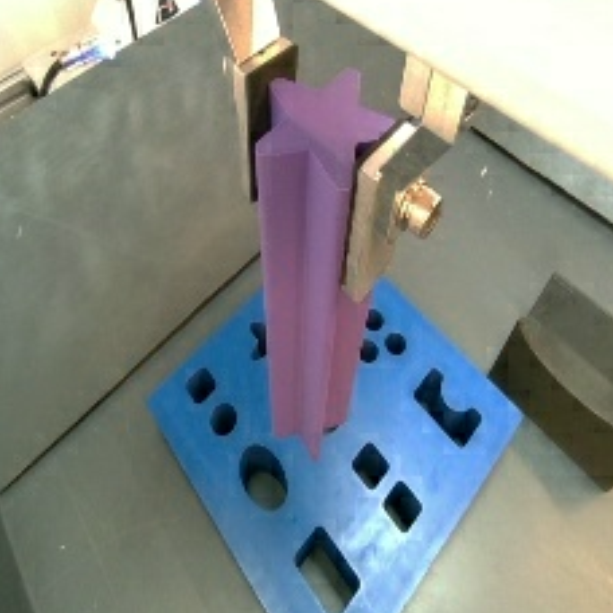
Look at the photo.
What's the distance from my viewpoint to pixel (237,358)? Measure in m. No need to be exact. Just the number.
0.38
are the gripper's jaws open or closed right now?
closed around an object
So how far away from us is the blue block at (461,458) in this picture? Measure in m. No need to be exact. Just the number.
0.34
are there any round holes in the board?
yes, there are
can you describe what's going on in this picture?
a gripper is holding a long purple star-shaped piece upright over a blue board with variously shaped holes. the board sits on a grey surface, with a dark block that has a curved face off to the right. there's a grey panel on the left and some cables in the top left corner.
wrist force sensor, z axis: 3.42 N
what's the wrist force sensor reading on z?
the wrist force sensor reads 3.42 N on the z axis.
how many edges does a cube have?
a cube has 12 edges.
